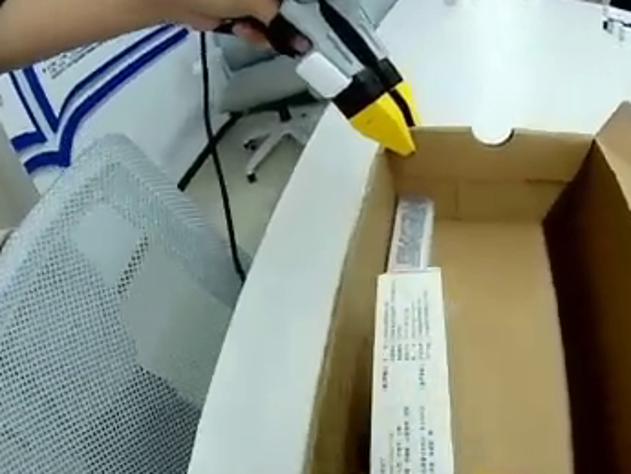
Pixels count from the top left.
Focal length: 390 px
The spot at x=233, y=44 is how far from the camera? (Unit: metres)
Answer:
The camera is 1.689 metres from the spot at x=233, y=44.
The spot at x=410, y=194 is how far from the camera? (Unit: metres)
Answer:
Looks like 0.293 metres.
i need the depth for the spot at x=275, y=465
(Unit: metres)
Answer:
It's 0.206 metres away.
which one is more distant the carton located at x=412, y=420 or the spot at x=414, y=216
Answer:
The spot at x=414, y=216 is deeper.
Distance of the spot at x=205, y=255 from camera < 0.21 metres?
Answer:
no
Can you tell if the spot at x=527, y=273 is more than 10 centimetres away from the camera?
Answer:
yes
